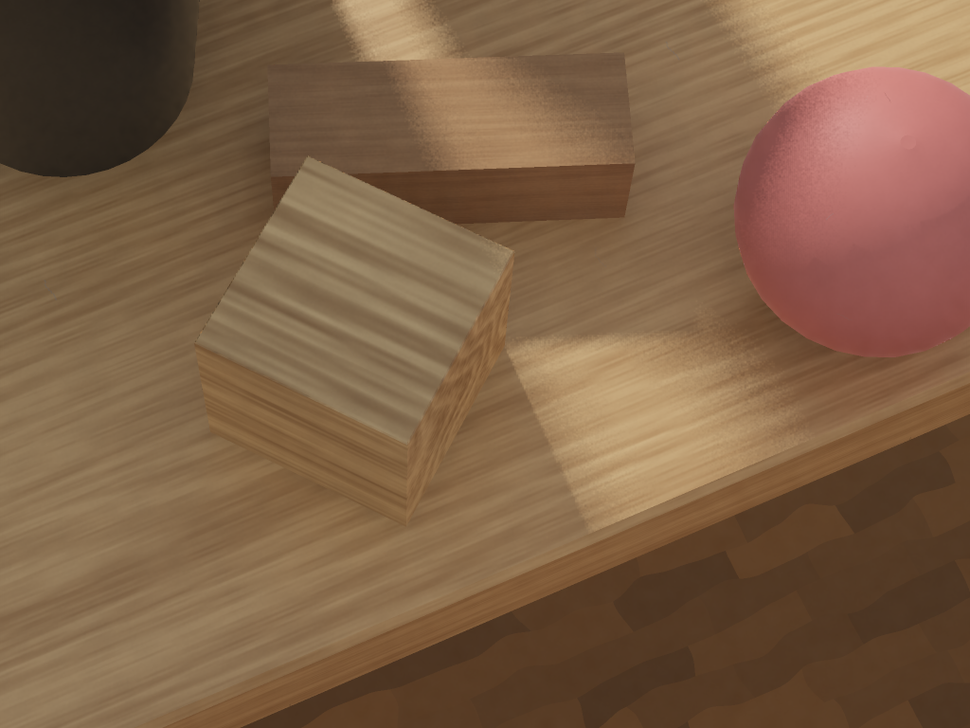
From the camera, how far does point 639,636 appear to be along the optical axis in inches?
56.70

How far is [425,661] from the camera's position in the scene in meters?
1.429

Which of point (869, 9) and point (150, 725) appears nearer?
point (150, 725)

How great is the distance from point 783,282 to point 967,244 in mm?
41

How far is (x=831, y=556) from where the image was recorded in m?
1.465

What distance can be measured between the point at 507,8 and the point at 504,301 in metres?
0.102

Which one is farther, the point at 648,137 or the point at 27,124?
the point at 648,137

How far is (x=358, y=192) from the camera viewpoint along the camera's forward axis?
1.733 ft

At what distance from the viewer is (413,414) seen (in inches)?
19.98

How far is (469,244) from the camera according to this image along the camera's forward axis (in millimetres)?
524

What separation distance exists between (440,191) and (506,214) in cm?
2.1

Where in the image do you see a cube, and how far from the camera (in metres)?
[355,339], 0.514 metres

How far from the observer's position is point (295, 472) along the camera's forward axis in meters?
0.555

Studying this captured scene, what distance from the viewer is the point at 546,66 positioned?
570mm

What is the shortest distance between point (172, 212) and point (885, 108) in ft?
0.572

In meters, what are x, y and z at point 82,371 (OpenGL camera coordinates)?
(-0.095, -0.002, -0.564)

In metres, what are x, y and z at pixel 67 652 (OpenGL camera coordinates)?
(-0.094, -0.065, -0.537)

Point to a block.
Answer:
(464, 133)
